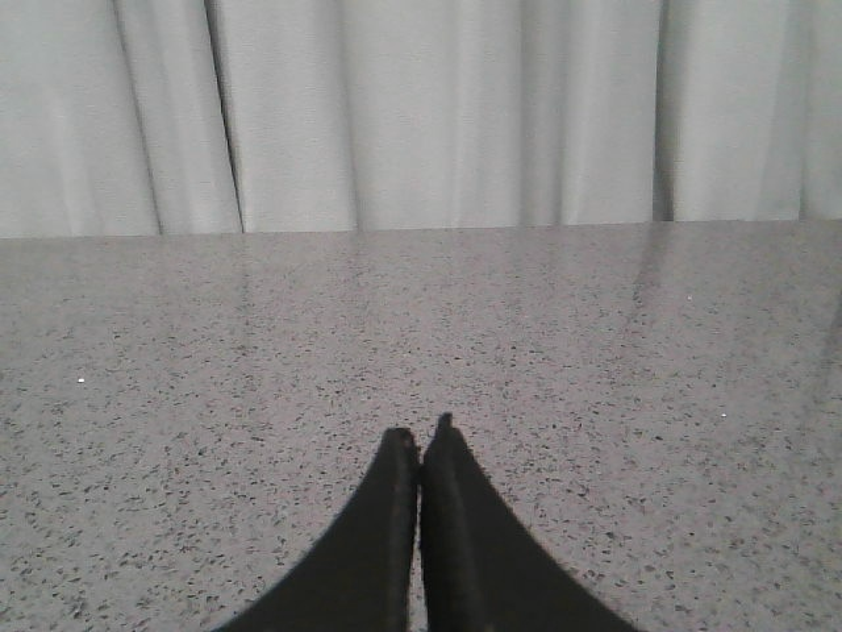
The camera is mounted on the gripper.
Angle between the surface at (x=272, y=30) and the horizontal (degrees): 90 degrees
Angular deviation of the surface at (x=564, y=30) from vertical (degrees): 3 degrees
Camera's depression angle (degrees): 23 degrees
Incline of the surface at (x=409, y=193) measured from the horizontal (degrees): 90 degrees
